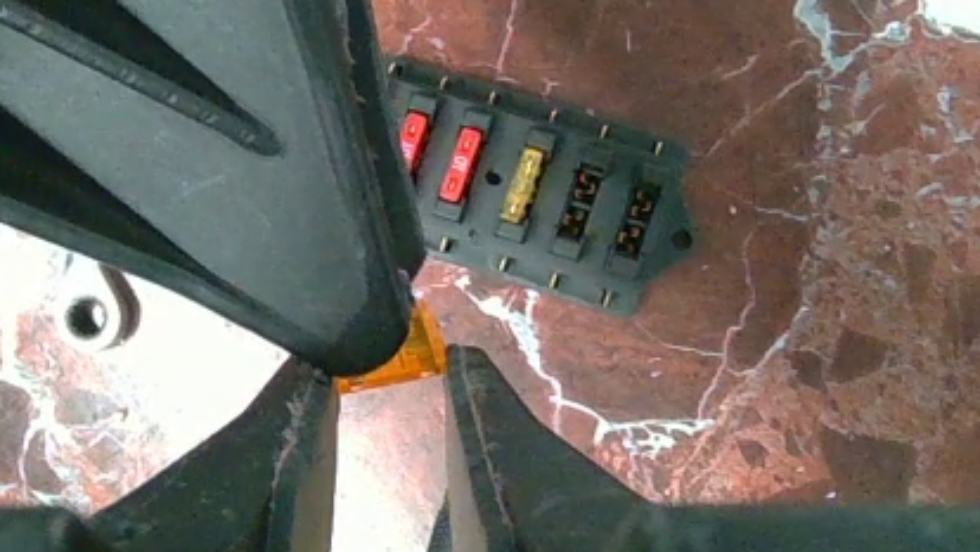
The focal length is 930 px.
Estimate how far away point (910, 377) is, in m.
0.252
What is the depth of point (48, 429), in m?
0.299
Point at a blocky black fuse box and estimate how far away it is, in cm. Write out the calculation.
Pixel: (550, 200)
Edge pixels: (504, 275), (556, 107)
Span in pixels = √((556 - 504)² + (275 - 107)²) = 176 px
True span ≈ 4.7 cm
Distance from the camera = focal length · true span / span in pixels = 930 · 4.7 / 176 = 24.8 cm
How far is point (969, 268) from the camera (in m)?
0.249
